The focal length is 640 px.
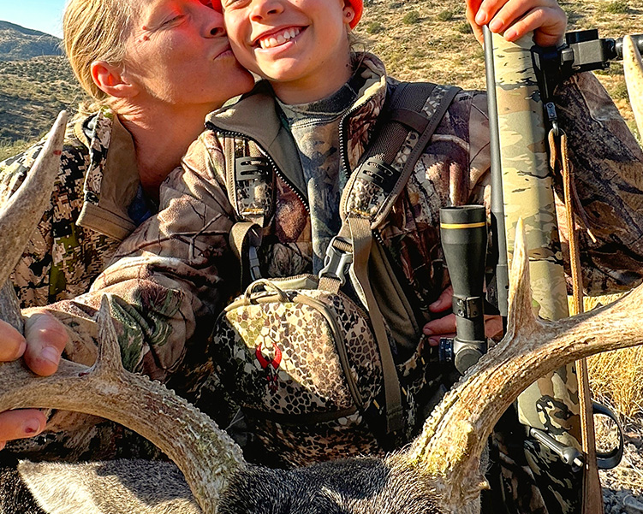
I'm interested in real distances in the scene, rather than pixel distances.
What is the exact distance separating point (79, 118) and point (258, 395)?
2.14 m

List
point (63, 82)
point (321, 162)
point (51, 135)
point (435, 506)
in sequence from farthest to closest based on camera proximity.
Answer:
point (63, 82)
point (321, 162)
point (435, 506)
point (51, 135)

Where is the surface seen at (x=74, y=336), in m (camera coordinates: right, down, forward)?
(-0.99, 0.32, 2.56)

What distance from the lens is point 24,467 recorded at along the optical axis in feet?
9.92

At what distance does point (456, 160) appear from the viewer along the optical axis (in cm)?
311

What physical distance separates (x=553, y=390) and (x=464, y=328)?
0.43 meters

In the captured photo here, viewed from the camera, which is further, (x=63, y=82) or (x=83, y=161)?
(x=63, y=82)

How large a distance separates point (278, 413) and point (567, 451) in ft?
4.00

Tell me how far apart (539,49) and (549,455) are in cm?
168

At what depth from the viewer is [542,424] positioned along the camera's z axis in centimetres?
260

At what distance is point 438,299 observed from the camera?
3219 mm

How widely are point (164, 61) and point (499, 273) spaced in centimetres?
226

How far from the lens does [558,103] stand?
9.23ft

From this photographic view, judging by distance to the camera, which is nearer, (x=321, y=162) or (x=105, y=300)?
(x=105, y=300)

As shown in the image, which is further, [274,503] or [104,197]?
[104,197]

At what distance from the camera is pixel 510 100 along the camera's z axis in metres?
2.66

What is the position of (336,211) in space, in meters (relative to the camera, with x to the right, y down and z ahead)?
(0.07, -0.23, 3.21)

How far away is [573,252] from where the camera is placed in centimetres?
255

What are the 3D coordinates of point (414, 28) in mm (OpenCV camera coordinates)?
(6444, -15784, 43270)

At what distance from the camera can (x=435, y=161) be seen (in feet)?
10.2

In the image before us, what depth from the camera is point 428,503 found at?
211cm

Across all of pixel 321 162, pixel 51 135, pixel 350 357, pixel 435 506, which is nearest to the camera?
pixel 51 135

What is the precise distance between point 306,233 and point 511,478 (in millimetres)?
1487
